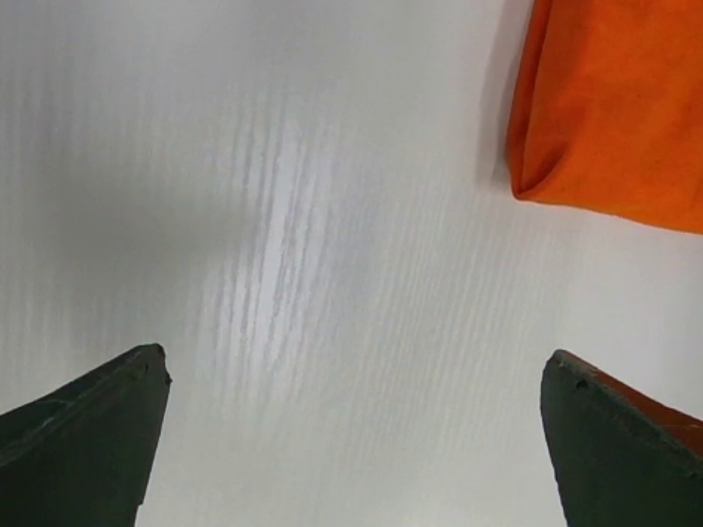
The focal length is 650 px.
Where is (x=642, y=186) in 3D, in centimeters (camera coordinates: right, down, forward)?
(11.3, -3.0, 25.3)

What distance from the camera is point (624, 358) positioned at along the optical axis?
304mm

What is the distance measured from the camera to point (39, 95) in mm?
162

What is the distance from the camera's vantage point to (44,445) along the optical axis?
92 millimetres

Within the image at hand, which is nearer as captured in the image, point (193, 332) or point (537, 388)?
point (193, 332)

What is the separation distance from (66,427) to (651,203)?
23.5cm

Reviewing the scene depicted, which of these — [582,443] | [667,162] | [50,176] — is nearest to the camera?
[582,443]

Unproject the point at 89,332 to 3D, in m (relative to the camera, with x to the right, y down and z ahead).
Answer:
(-0.074, 0.020, 0.182)

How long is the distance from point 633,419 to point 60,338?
0.147 metres

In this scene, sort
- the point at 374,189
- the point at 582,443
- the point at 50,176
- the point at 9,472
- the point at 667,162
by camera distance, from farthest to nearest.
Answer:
the point at 667,162
the point at 374,189
the point at 50,176
the point at 582,443
the point at 9,472

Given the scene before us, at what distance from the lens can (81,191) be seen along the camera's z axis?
0.172 meters

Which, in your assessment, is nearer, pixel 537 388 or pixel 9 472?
pixel 9 472

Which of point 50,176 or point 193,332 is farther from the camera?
point 193,332

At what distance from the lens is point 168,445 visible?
201 mm

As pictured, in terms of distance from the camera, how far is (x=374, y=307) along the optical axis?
0.745 ft

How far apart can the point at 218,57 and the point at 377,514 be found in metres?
0.178

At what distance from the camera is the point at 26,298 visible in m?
0.171

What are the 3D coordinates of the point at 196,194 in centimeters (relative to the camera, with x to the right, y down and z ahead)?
(-4.5, -2.0, 18.7)

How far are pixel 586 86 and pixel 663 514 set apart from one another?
168 millimetres

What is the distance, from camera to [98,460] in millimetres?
110

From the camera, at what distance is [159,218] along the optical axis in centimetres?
18.4

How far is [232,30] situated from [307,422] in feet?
0.423

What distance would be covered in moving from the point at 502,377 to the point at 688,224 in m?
0.106
